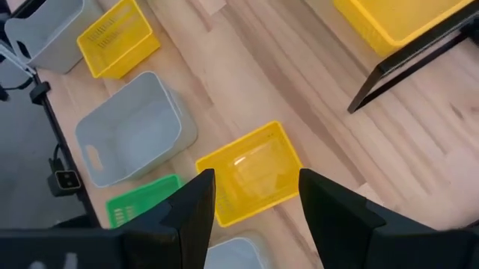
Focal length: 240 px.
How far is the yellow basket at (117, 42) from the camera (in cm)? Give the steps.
Physical span: about 12.2 cm
Opposite edges: (99, 19), (135, 65)
Span in the image = sqrt((135 - 99)^2 + (65 - 19)^2) = 58 px
Distance from the camera = focal length * physical span / span in the image = 240 * 12.2 / 58 = 50.5 cm
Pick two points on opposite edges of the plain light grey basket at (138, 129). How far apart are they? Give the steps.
Physical span: about 15.0 cm
Opposite edges: (110, 98), (153, 167)
Span in the image = sqrt((153 - 110)^2 + (167 - 98)^2) = 81 px
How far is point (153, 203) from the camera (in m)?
0.469
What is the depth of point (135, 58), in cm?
49.4
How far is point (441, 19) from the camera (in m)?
0.206
